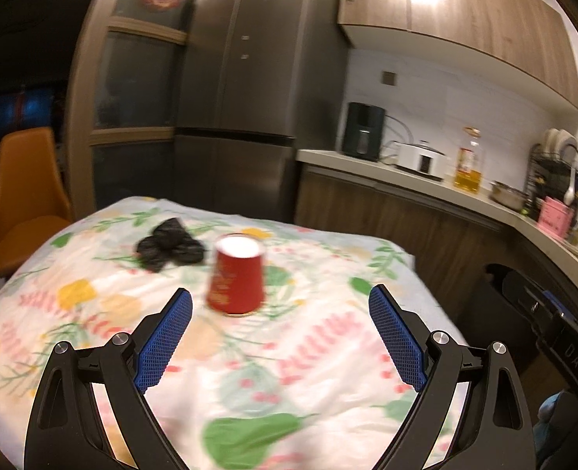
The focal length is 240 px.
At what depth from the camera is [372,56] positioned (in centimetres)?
111.6

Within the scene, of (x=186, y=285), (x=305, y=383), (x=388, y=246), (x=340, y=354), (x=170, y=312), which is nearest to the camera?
(x=170, y=312)

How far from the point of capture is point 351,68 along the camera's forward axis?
1.200 metres

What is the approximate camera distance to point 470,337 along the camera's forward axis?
29.2 centimetres

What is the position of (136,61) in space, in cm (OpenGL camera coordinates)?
(-77.3, 87.9, -78.3)

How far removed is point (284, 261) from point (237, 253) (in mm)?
167

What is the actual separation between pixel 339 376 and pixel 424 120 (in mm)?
1436

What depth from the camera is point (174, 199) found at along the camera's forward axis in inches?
49.50

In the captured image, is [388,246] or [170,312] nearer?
[170,312]

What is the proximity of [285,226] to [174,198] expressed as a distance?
0.942 meters

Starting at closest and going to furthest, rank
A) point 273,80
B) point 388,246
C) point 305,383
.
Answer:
point 305,383 → point 388,246 → point 273,80

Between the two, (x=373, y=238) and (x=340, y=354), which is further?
(x=373, y=238)

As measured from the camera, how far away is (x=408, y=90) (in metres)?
1.104

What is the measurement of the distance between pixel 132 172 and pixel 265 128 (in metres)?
0.767

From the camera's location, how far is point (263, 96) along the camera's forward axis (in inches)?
32.54

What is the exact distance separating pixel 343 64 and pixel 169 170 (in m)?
1.214

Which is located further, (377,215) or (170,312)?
(377,215)

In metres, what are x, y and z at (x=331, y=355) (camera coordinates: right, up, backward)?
(0.047, -0.132, -0.236)

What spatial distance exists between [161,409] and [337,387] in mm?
165

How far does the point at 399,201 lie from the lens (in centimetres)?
85.5

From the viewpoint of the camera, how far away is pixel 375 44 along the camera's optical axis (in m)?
1.002

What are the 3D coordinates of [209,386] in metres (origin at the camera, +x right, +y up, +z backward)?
(-0.070, -0.137, -0.175)

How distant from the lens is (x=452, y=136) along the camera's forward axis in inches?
42.20
